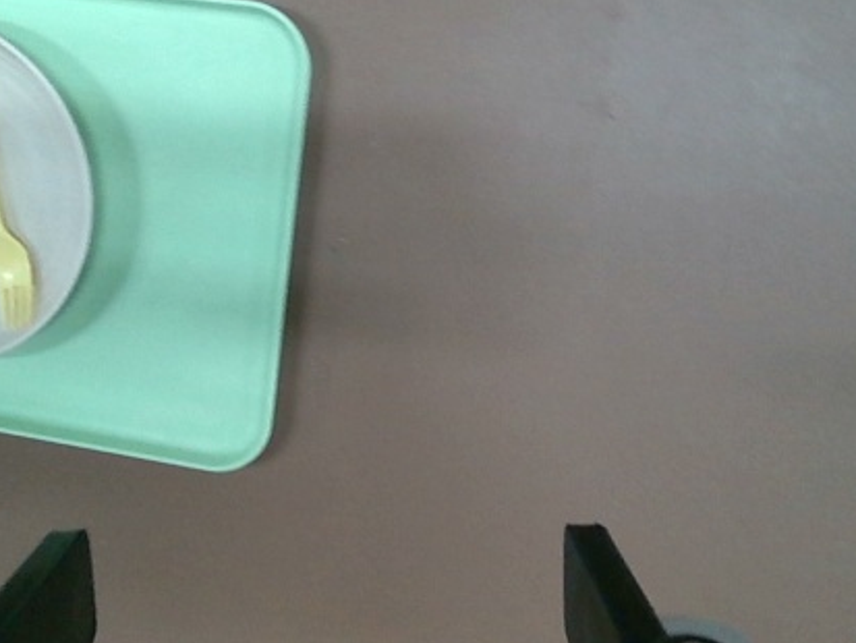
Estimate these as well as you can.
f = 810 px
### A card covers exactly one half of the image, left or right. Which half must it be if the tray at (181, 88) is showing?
Right.

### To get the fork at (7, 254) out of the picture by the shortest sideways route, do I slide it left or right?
Left.

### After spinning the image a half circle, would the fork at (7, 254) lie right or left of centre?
Right.

